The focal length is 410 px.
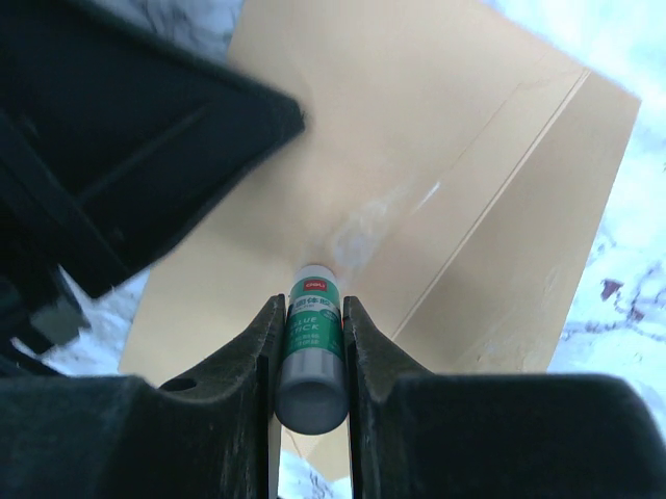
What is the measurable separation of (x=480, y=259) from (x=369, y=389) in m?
0.109

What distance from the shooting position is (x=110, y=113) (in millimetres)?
97

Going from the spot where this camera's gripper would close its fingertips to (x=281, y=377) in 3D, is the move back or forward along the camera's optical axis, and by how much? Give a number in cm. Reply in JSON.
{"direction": "back", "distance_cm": 4.3}

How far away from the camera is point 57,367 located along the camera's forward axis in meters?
0.222

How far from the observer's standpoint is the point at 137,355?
210 millimetres

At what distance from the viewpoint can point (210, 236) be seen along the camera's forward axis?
0.573 feet

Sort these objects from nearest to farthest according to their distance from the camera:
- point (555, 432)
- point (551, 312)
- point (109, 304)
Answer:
1. point (555, 432)
2. point (551, 312)
3. point (109, 304)

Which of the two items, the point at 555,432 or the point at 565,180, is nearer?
the point at 555,432

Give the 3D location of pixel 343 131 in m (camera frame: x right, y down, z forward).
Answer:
(0.003, -0.044, 0.149)

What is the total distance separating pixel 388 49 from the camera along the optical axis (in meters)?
0.136

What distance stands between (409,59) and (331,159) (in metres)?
0.043

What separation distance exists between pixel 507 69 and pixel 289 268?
0.110 m

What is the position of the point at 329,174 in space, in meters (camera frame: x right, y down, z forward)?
(-0.003, -0.030, 0.156)

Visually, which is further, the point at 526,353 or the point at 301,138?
the point at 526,353

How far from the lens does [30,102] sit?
8.6 cm

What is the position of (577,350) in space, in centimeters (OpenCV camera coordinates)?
(10.4, 4.3, 17.5)

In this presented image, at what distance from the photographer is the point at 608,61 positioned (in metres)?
0.130

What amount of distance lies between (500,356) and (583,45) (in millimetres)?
122

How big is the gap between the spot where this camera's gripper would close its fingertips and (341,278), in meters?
0.027

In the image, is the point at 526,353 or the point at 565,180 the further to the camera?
the point at 526,353

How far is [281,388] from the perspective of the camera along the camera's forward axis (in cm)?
10.4

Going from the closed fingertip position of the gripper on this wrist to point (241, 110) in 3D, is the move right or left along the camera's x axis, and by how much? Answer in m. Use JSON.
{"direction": "left", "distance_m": 0.022}

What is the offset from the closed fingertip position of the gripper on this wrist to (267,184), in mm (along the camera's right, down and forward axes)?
(-21, -46, 12)

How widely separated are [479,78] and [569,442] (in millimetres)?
131

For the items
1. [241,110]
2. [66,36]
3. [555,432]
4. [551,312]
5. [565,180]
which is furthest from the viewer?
[551,312]

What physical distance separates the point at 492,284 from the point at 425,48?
3.65 inches

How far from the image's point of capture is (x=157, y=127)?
0.348 ft
